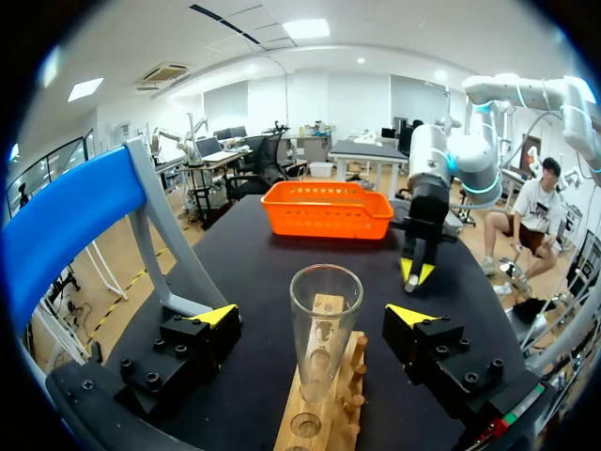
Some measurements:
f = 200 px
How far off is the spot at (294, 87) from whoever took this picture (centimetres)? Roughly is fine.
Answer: That's 402 cm.
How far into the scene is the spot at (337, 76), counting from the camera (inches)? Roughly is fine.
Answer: Approximately 146 in.
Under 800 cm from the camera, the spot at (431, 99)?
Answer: yes
